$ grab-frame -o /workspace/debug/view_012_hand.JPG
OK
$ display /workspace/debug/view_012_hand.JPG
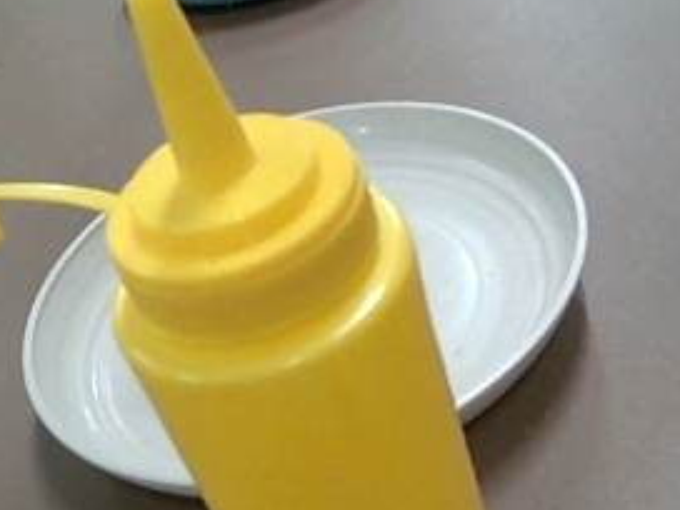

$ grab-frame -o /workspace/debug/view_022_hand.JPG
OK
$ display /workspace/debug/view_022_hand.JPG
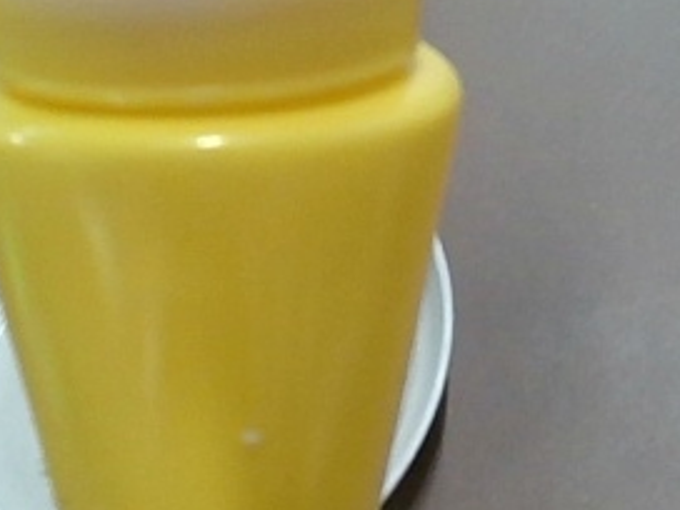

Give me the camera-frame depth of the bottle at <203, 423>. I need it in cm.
7.7 centimetres from the camera.
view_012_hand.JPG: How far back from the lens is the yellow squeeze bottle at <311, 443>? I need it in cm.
Approximately 13.7 centimetres.
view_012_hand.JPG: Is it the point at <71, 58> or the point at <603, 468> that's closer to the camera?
Closer: the point at <603, 468>
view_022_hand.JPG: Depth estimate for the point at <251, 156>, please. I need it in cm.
It's about 7.1 centimetres away.
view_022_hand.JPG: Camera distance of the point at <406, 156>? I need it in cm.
It's roughly 9.0 centimetres from the lens.
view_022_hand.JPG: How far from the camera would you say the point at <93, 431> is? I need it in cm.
About 7.7 centimetres from the camera.
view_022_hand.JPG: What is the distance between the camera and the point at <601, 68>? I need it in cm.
38.1 centimetres or so.
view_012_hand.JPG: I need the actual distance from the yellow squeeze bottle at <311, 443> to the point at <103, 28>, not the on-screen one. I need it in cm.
I'd say 53.9 centimetres.
